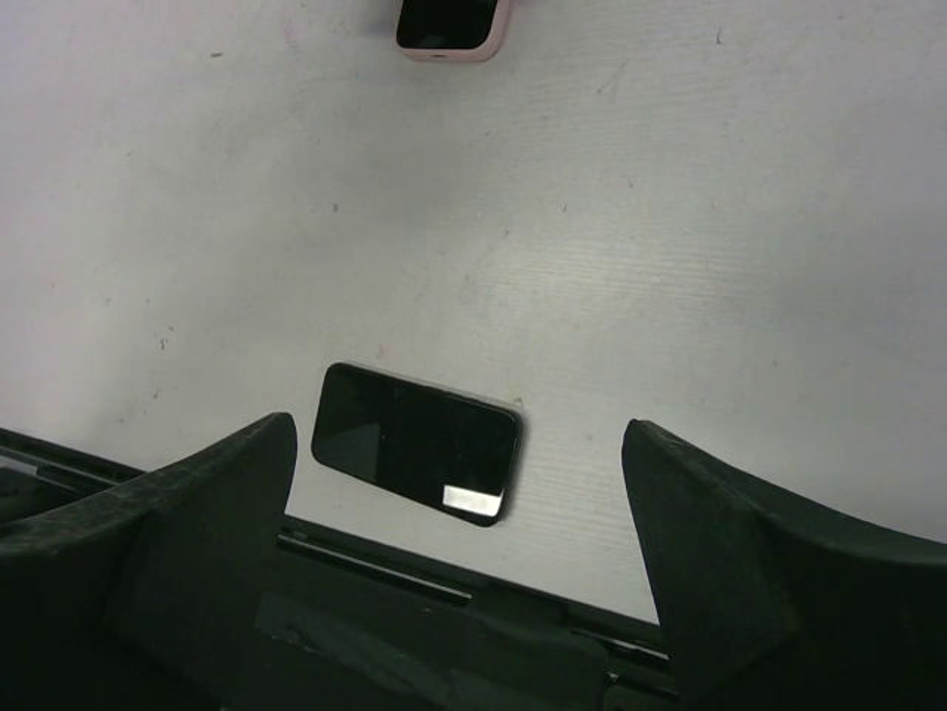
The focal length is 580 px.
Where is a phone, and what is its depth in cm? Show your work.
Location: (432, 445)
Edge pixels: (399, 493), (431, 387)
Size in the image = √((431 − 399)² + (493 − 387)²) = 111 px
Actual size ≈ 7.1 cm
Depth = focal length × actual size ÷ size in the image = 580 × 7.1 ÷ 111 = 37.1 cm
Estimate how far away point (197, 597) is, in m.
0.09
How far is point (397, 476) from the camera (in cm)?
36.9
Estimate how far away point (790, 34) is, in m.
0.29
